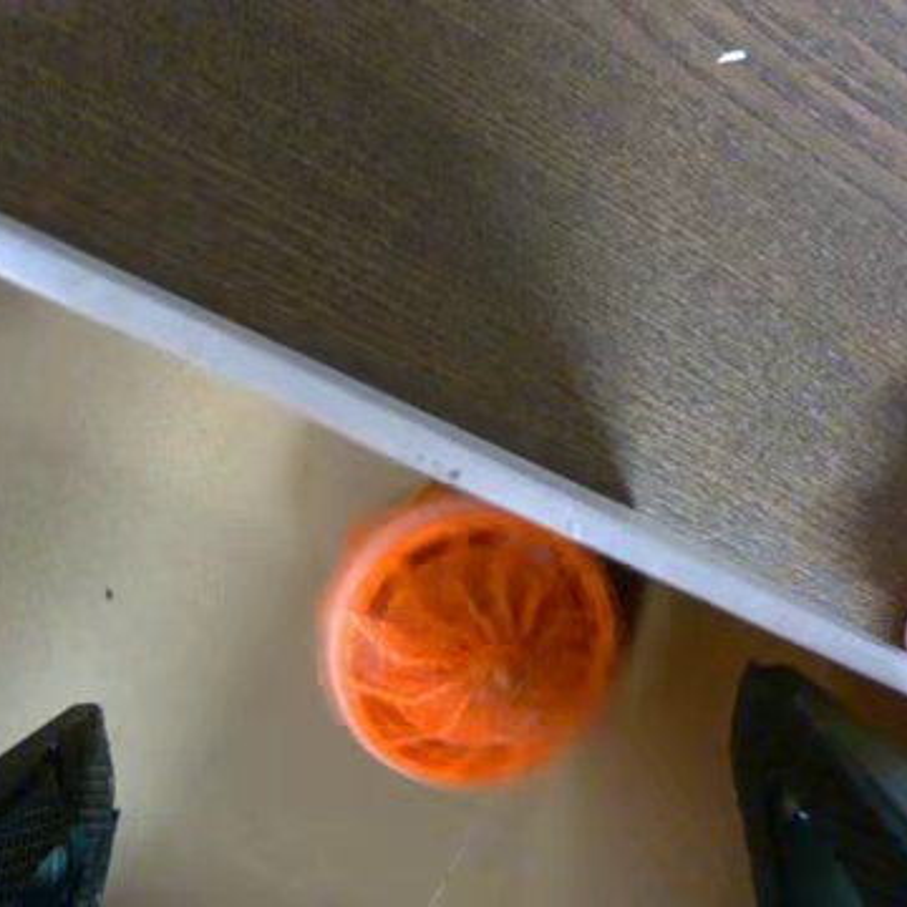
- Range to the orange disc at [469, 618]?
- It's 14.0 centimetres away.
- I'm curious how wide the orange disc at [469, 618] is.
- 5.1 centimetres, roughly.
